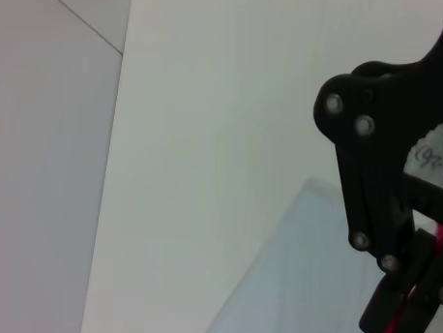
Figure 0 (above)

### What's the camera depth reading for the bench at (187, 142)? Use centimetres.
About 39.5 cm.

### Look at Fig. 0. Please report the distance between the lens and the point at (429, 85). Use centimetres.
About 9.4 cm.

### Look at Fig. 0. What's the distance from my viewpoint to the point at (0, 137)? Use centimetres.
About 40.1 cm.

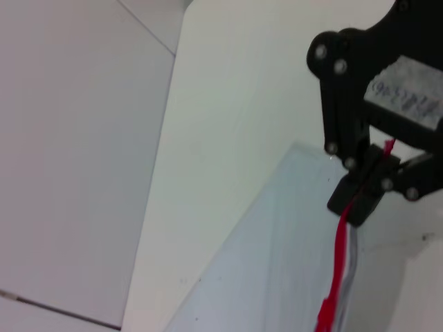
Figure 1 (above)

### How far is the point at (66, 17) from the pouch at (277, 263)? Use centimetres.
About 29.7 cm.

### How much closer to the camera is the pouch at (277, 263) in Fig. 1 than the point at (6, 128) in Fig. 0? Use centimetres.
10.9 cm.

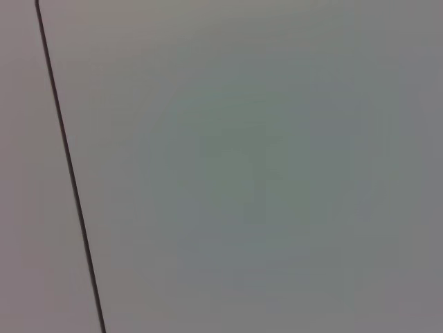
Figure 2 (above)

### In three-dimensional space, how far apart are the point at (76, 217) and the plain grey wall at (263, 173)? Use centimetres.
About 17.5 cm.

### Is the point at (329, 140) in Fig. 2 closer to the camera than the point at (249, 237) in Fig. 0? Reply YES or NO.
NO.

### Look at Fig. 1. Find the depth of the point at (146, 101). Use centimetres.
About 48.5 cm.

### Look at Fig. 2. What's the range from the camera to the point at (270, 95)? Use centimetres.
About 40.1 cm.

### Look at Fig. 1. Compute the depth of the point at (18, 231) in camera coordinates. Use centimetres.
About 36.2 cm.

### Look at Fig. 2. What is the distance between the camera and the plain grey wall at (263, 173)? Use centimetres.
About 39.7 cm.

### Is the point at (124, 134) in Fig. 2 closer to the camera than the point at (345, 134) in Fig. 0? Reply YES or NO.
NO.

